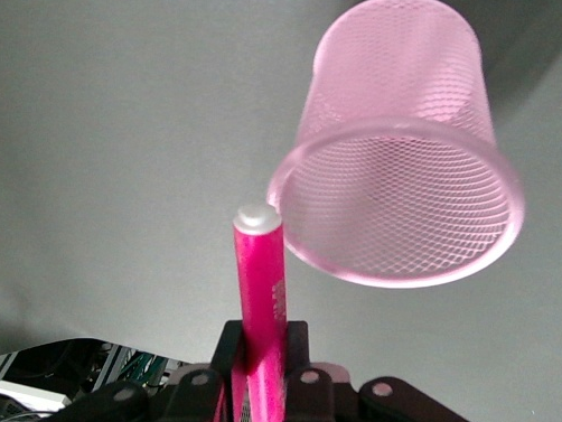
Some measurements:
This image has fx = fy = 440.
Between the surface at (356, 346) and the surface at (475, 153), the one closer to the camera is the surface at (475, 153).
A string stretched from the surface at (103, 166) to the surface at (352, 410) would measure 26.7 centimeters.
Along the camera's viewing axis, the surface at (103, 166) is 31.8 centimeters out.
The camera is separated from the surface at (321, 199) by 18.9 centimeters.
